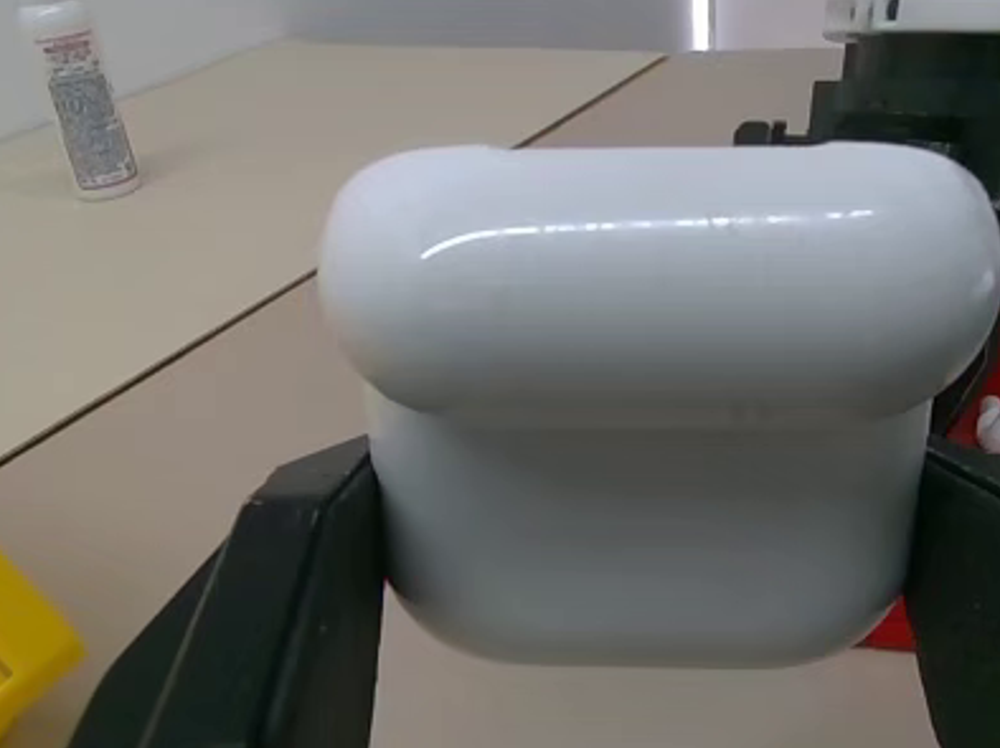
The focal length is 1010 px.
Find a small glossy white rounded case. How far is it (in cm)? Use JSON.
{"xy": [656, 368], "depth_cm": 7.4}
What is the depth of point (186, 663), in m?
0.065
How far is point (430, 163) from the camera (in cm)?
7.9
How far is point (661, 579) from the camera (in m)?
0.090
